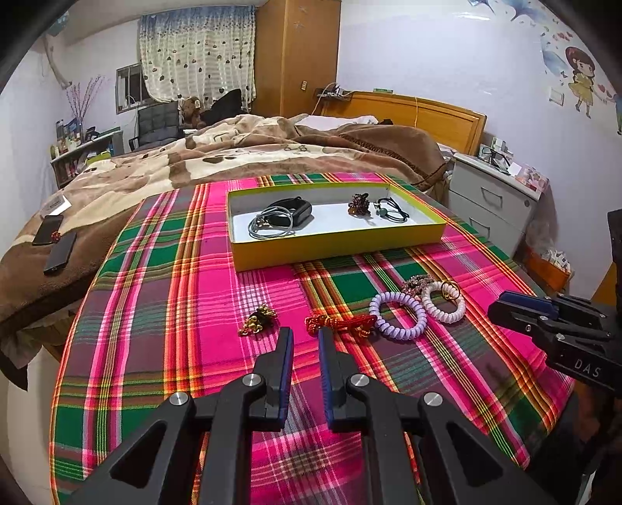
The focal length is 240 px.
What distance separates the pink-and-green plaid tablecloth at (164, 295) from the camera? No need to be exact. About 20 centimeters.
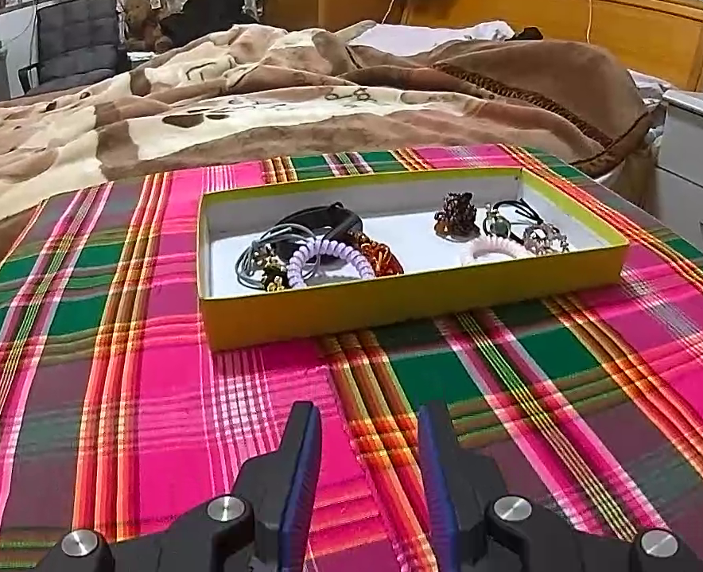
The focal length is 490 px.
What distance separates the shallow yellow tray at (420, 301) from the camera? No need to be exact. About 27 centimeters.
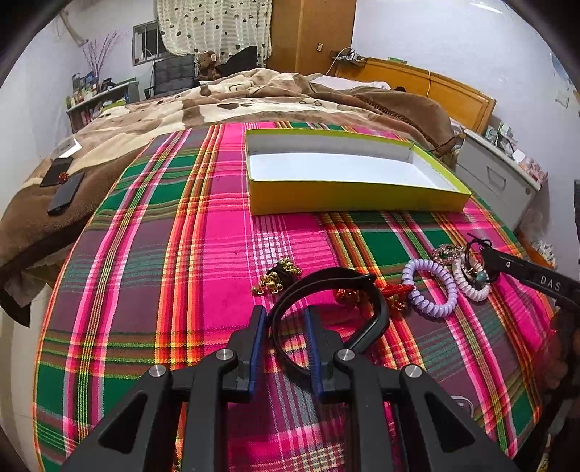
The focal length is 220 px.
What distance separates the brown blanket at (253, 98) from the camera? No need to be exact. About 86 centimeters.
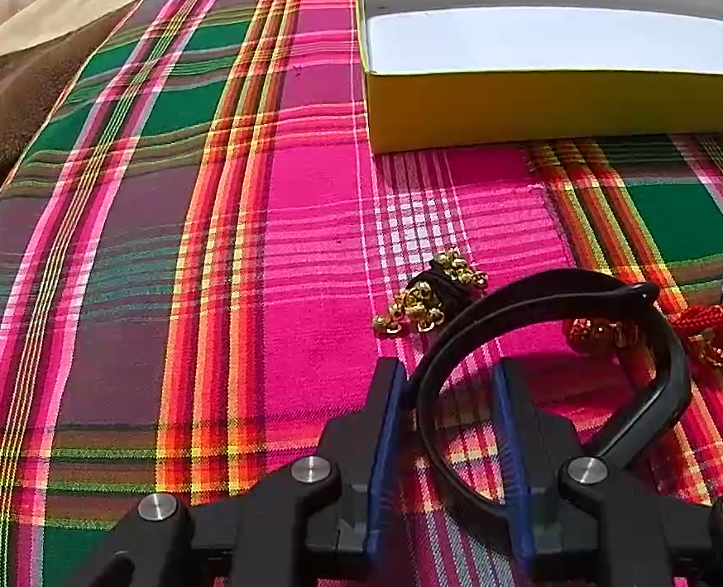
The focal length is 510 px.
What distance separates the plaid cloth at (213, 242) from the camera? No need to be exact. About 17 centimeters.
